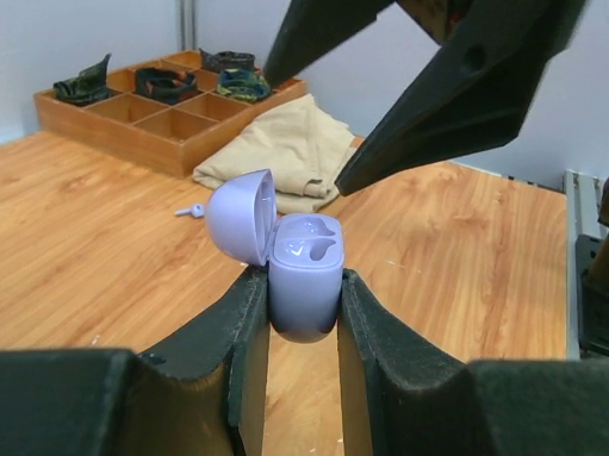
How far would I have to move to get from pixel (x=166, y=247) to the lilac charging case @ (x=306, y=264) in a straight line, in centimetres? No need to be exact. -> 38 cm
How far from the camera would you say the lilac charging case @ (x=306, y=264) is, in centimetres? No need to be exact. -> 12 cm
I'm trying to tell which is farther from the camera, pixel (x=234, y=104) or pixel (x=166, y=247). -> pixel (x=234, y=104)
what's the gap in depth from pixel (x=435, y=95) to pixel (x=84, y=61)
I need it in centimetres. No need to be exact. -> 56 cm
